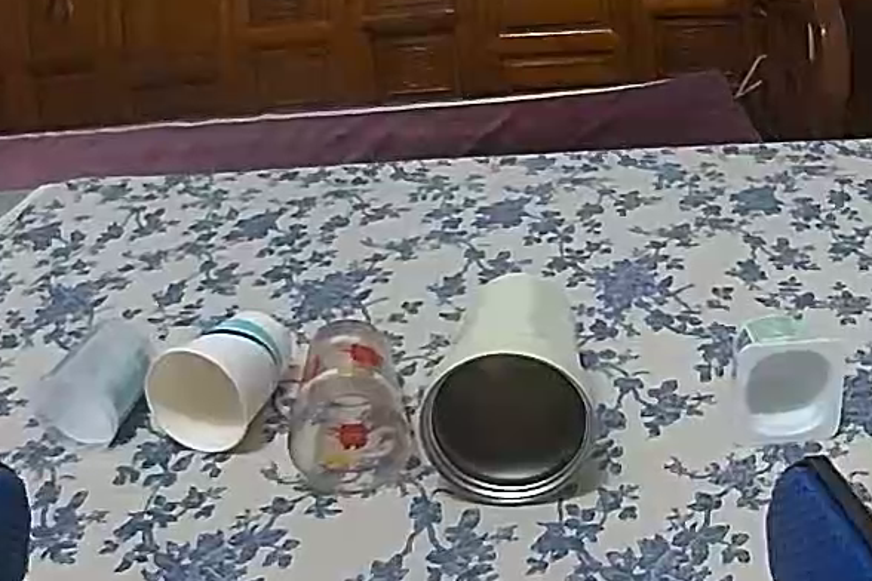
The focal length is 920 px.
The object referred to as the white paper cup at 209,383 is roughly 0.098 m long.
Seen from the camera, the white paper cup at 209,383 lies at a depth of 0.533 m.
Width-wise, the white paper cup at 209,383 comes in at 0.063 m.
